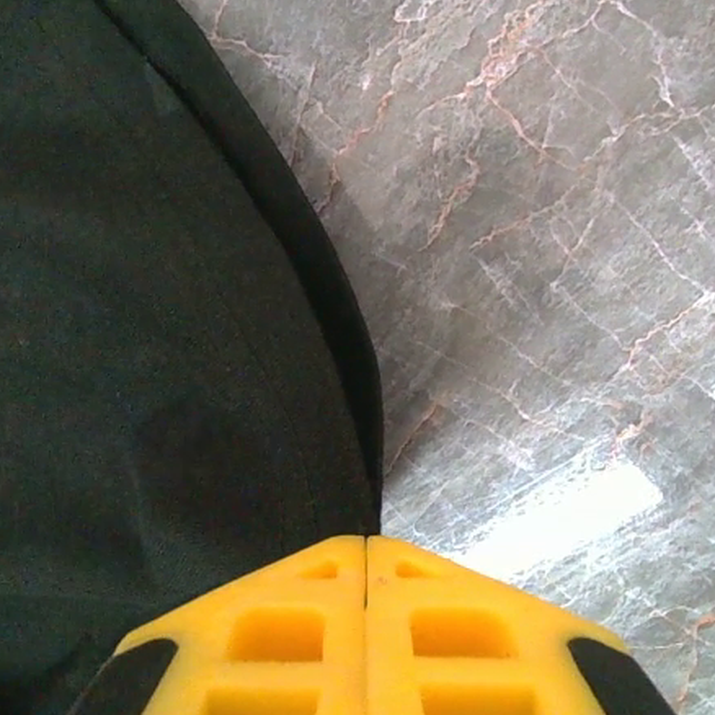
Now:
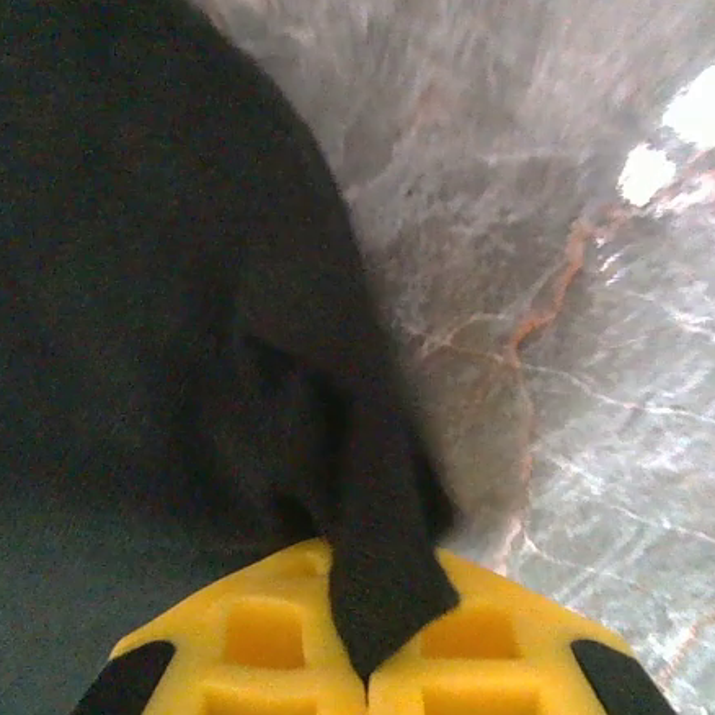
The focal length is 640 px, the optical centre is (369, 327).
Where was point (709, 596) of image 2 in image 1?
out of view
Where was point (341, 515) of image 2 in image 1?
moved
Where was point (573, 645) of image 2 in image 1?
on the gripper
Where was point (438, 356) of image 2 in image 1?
[655, 620]
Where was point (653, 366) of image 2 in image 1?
out of view
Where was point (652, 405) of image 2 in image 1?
out of view
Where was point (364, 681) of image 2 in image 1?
on the gripper
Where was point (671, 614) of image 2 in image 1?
out of view
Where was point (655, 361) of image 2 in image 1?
out of view
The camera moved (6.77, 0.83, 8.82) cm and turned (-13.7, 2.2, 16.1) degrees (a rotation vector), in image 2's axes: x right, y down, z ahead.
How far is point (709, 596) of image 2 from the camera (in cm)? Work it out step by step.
Match in image 1: out of view, so can't triangulate
Estimated depth: about 9.9 cm
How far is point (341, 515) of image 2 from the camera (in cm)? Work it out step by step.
Match in image 1: it moved, so can't triangulate
Estimated depth: about 8.2 cm
